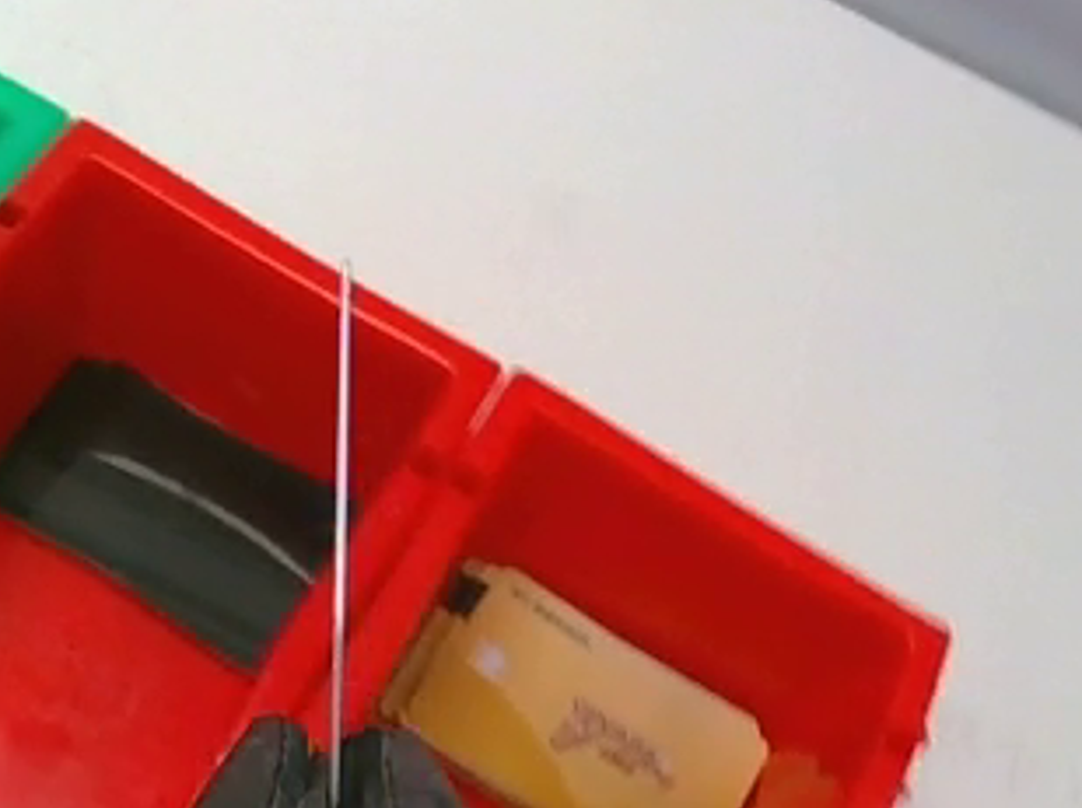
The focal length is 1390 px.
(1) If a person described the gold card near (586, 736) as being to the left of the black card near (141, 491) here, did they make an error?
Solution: Yes
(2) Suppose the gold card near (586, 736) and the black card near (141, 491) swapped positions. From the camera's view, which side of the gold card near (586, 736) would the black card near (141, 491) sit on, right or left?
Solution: Right
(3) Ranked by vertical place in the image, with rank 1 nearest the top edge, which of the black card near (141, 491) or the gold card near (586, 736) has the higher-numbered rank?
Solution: The gold card
